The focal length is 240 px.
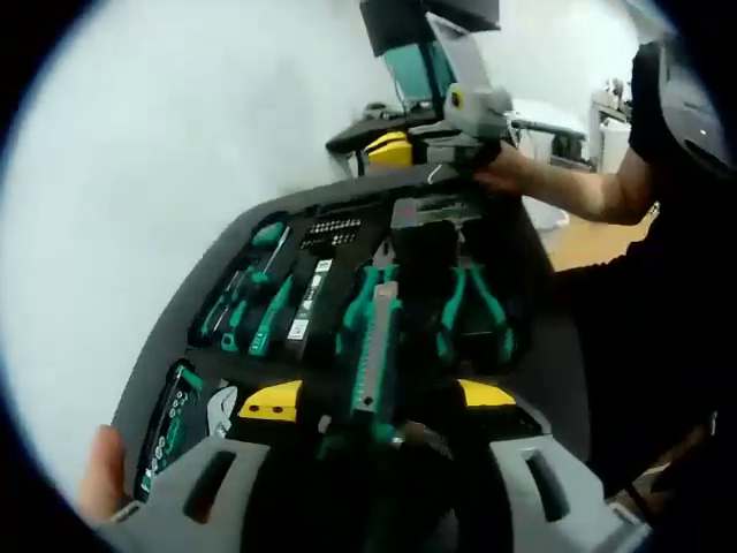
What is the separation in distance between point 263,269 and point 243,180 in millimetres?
523

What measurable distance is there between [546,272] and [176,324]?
504mm

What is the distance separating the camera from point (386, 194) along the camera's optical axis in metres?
0.354

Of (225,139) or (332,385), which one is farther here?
(225,139)

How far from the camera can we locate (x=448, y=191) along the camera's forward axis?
31.0 cm

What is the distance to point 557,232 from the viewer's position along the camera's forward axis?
1.021m

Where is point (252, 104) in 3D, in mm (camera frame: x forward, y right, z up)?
(626, -428, 609)

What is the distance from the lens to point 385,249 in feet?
0.843

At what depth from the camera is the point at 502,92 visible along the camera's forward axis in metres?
0.197

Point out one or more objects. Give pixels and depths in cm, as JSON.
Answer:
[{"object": "toolbox", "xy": [554, 346], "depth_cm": 12.9}]

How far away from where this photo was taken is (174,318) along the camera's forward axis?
32.7 cm

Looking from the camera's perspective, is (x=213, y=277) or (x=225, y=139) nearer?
(x=213, y=277)

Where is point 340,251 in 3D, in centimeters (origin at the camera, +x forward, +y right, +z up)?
(27.6, -3.8, 2.8)

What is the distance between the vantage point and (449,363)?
0.487 feet

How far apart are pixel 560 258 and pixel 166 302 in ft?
5.209

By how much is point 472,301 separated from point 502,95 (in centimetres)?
24.4

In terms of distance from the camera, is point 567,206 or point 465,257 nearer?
point 465,257

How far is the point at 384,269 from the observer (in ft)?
0.769
